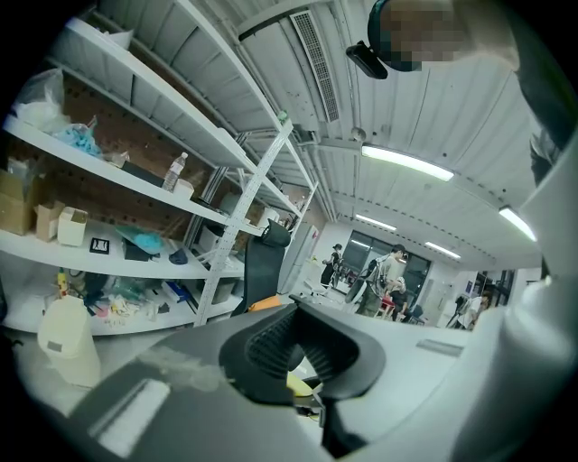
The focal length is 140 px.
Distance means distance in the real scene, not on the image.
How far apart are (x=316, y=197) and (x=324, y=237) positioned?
72.06 inches

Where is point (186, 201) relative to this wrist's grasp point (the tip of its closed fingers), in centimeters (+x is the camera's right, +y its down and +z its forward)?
(-56.6, -22.0, 49.2)

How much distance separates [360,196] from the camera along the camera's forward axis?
123.45 inches

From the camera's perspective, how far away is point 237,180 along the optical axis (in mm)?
1440

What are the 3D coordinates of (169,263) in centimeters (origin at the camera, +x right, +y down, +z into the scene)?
(-77.7, 19.4, 67.6)

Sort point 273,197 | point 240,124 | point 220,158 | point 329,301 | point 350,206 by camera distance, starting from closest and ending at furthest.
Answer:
point 220,158
point 240,124
point 273,197
point 329,301
point 350,206

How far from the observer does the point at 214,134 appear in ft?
1.865

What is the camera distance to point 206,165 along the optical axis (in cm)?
112.7

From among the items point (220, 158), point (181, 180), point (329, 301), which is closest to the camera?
point (181, 180)

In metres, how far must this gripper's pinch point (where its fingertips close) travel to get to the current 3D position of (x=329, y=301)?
3.607

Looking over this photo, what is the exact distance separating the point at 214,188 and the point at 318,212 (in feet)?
11.010

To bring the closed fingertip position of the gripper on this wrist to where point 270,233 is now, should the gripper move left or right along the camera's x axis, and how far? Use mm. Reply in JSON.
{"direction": "left", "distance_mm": 148}

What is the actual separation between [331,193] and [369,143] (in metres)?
2.290

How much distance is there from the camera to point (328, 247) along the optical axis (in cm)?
481.4

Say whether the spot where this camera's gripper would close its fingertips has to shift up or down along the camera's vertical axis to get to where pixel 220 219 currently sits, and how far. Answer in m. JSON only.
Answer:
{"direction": "up", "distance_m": 0.141}

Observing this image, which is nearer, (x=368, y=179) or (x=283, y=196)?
(x=283, y=196)

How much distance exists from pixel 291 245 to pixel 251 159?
1.601 m

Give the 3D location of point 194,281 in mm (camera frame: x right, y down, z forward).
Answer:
(-1065, 522, 1251)

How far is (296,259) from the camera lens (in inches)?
96.08

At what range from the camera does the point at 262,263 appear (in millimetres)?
892

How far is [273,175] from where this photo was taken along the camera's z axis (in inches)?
74.56

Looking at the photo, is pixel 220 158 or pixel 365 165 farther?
pixel 365 165

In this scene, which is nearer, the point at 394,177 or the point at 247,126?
the point at 247,126

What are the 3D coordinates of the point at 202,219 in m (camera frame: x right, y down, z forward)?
(-0.917, -0.138, 1.241)

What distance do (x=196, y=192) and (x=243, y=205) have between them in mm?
656

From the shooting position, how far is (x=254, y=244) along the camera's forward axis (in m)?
0.796

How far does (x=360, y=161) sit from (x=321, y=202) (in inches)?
72.05
